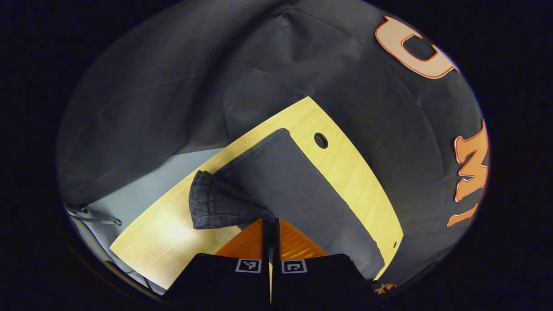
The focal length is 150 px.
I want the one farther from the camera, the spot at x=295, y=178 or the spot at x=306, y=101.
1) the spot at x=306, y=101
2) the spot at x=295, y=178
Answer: 1) the spot at x=306, y=101
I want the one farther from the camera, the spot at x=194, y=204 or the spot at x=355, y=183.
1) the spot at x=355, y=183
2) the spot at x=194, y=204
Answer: 1) the spot at x=355, y=183
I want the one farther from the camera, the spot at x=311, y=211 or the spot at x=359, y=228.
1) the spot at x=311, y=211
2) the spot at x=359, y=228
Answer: 2) the spot at x=359, y=228
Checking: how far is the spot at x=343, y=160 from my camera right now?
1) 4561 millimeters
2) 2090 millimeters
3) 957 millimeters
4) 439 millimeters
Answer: 4) 439 millimeters
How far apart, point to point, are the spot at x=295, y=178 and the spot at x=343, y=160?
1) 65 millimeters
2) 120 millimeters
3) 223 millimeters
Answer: 3) 223 millimeters
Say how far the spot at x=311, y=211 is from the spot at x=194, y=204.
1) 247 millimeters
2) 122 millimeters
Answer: 1) 247 millimeters
